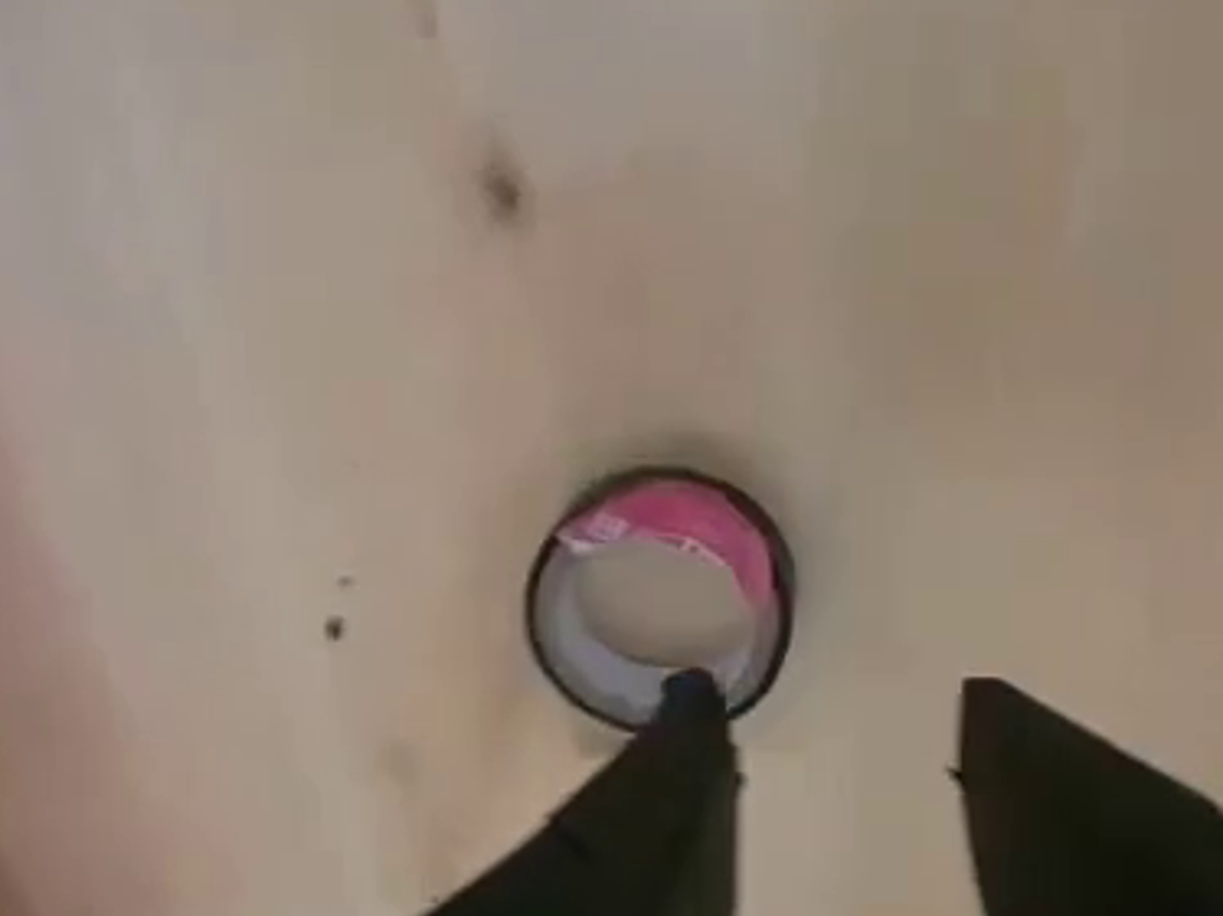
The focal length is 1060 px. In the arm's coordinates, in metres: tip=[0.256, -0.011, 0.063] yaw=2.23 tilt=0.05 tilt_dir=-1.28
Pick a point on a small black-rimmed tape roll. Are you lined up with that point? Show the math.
Small black-rimmed tape roll: pixel (668, 505)
Where the gripper would land: (842, 535)
Offset right in the image ≈ -0.028 m
Offset up in the image ≈ 0.006 m
Image right, in the arm's axes = (cos(yaw), sin(yaw)) = (cos(2.23), sin(2.23)) = (-0.612, 0.790)
Image up, in the arm's axes = (-sin(yaw), cos(yaw)) = (-0.790, -0.612)
Move = offset right × image right + offset up × image up = -0.028 × (-0.612, 0.790) + 0.006 × (-0.790, -0.612) = (0.012, -0.026) m
Goal = tip + move = (0.256, -0.011) + (0.012, -0.026) = (0.268, -0.037) m
Distance to move = √(0.012² + (-0.026)²) = 0.029 m
Lined up (within 0.02 m)? 0.029 ≥ 0.02, so no
